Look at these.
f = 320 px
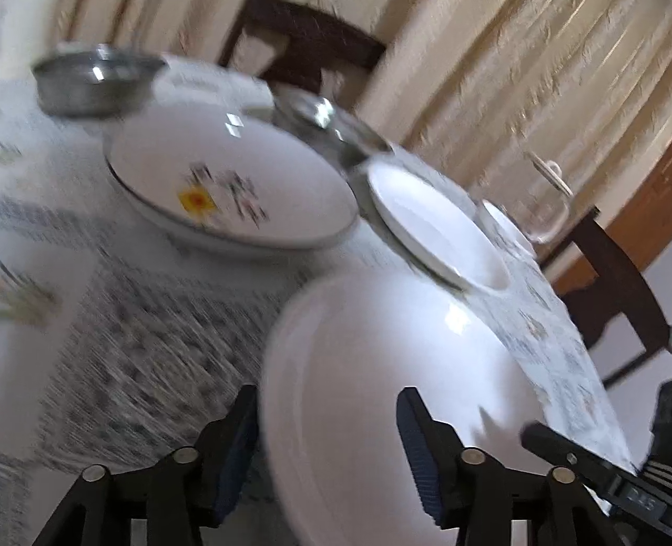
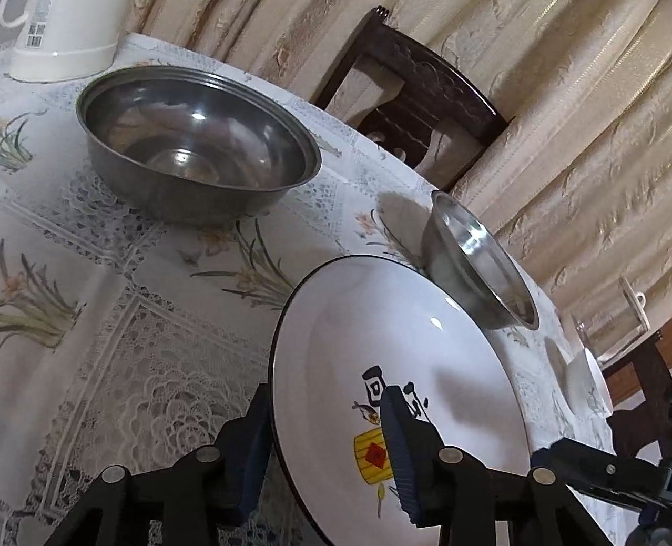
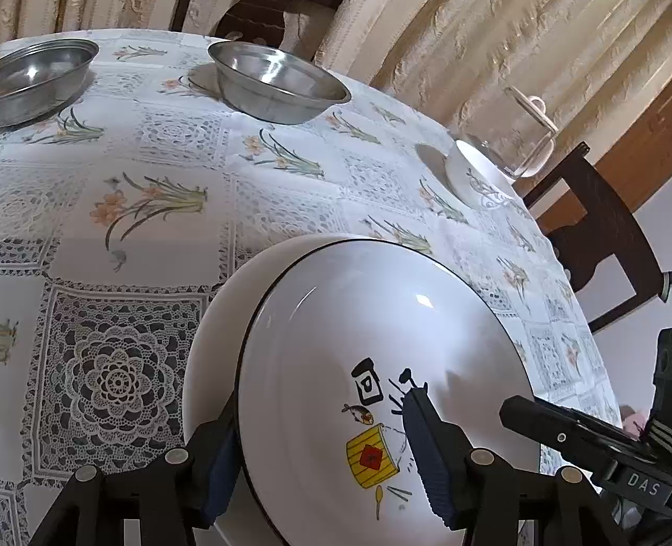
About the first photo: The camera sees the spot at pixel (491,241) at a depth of 41 cm.
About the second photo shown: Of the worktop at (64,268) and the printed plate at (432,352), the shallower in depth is the worktop.
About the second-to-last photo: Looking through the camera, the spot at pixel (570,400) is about 34 cm away.
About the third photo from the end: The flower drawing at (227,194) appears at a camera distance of 22 cm.
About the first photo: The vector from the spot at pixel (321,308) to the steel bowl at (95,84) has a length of 25 cm.
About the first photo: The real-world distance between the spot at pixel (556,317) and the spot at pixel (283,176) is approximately 50 cm.
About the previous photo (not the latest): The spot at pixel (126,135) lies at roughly 16 cm from the camera.
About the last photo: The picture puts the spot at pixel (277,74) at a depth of 34 cm.
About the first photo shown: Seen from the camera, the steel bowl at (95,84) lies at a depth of 17 cm.
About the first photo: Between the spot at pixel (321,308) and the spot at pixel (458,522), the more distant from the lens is the spot at pixel (321,308).
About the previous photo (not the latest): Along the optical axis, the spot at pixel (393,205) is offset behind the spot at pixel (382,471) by 22 cm.
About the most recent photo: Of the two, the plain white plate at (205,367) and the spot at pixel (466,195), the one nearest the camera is the plain white plate at (205,367).
